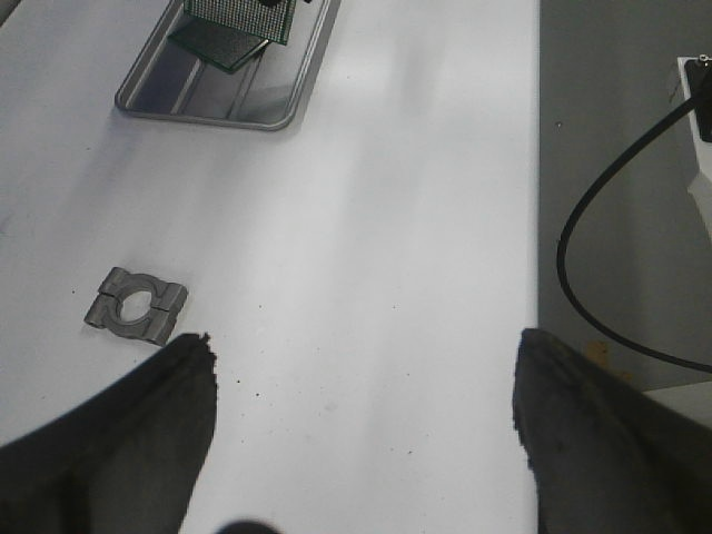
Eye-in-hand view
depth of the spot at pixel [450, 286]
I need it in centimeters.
Looks like 33.9 centimeters.
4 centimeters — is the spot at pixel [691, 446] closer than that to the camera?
No
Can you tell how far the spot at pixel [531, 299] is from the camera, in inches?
It's roughly 13.0 inches from the lens.
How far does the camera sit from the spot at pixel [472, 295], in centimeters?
The spot at pixel [472, 295] sits about 33.4 centimeters away.
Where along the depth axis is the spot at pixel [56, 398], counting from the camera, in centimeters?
Roughly 31.8 centimeters.
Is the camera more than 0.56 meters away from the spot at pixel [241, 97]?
No
